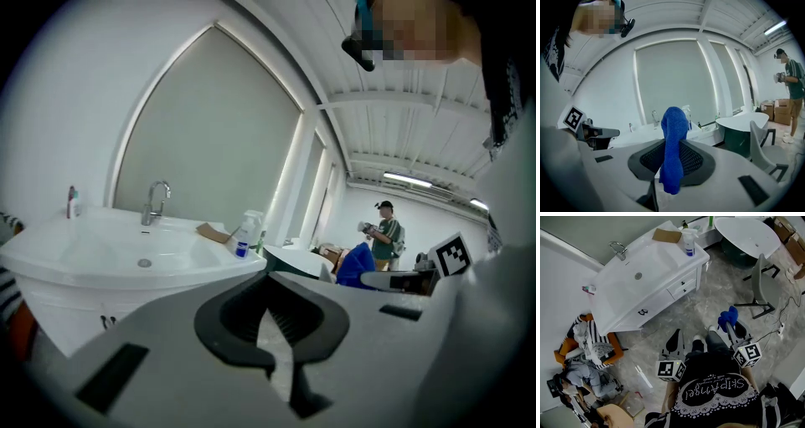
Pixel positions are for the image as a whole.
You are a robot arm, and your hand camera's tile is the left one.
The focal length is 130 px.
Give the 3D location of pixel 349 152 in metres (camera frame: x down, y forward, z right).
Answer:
(-1.544, 2.639, 2.069)

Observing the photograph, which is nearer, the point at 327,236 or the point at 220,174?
the point at 220,174

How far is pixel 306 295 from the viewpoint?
6.6cm

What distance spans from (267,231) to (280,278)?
1.59 m

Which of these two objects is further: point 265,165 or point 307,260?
point 265,165

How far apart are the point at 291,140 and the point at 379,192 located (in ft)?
10.67

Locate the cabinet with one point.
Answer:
(83,292)

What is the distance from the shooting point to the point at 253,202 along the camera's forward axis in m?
1.40

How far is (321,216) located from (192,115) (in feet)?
10.42

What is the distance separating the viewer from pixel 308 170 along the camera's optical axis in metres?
2.08

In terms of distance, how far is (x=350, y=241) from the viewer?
3.21 metres

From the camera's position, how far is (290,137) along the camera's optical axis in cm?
157.3

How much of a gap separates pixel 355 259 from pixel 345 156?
11.083ft

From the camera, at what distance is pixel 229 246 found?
2.205 ft

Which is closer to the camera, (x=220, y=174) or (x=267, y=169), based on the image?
(x=220, y=174)

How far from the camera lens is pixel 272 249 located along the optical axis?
3.959 ft

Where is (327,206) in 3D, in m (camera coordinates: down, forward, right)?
(-0.189, 3.045, 1.568)

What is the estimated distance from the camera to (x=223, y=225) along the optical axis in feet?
3.06
